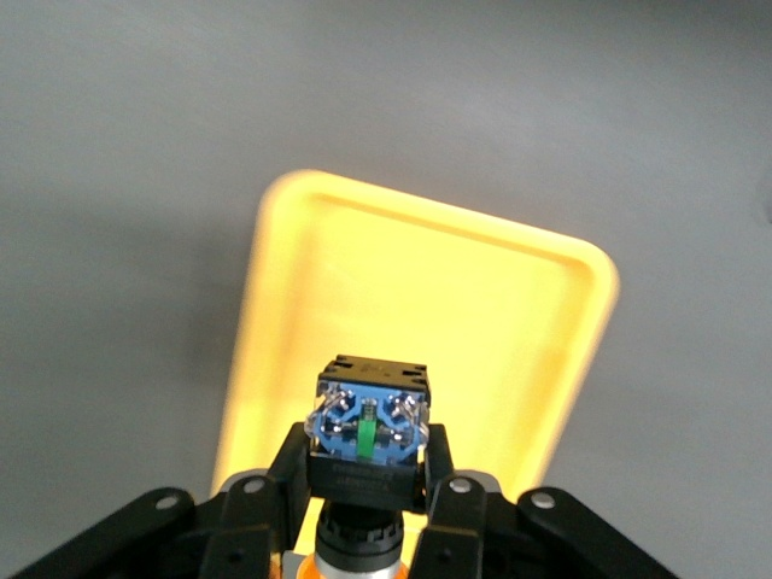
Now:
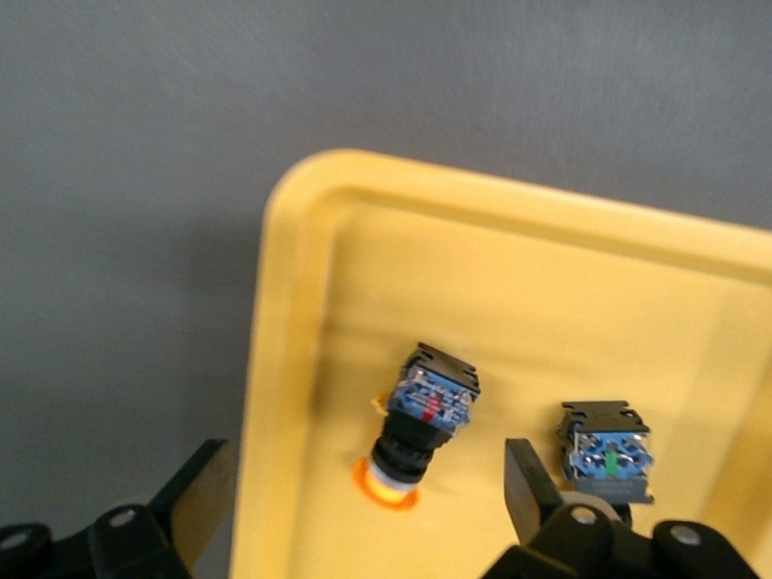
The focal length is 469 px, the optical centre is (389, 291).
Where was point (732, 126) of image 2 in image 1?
[537, 162]
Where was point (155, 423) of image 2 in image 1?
[170, 354]
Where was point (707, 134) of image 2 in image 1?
[524, 167]
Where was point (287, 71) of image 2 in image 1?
[273, 117]
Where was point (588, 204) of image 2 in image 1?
[455, 206]
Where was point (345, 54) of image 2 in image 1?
[311, 109]
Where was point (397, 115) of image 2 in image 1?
[343, 148]
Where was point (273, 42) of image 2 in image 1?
[264, 98]
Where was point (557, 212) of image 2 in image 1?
[438, 211]
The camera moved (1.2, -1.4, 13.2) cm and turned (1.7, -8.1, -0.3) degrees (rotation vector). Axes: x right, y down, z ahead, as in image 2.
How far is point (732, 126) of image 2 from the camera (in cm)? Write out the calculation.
In image 1: (537, 162)
Lens distortion: small
With the camera's turn undone = (537, 162) rotated by (-1.7, 8.1, 0.3) degrees = (613, 171)
Parallax in x = 613 - 732 = -119 px
Pixels from centre = 613 - 389 = 224 px
Depth = (focal length × move right - pixels from centre × move ahead) / parallax = (469 × 1.2 - 224 × 13.2) / (-119) = (562.8 - 2956.8) / (-119) = -2394 / (-119) = 20.1 cm
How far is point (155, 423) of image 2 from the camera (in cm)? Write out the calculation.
In image 1: (170, 354)
Lens distortion: small
With the camera's turn undone = (170, 354) rotated by (-1.7, 8.1, 0.3) degrees = (245, 364)
Parallax in x = 245 - 155 = 90 px
Pixels from centre = 245 - 389 = -144 px
Depth = (focal length × move right - pixels from centre × move ahead) / parallax = (469 × 1.2 - (-144) × 13.2) / 90 = (562.8 - (-1900.8)) / 90 = 2463.6 / 90 = 27.4 cm
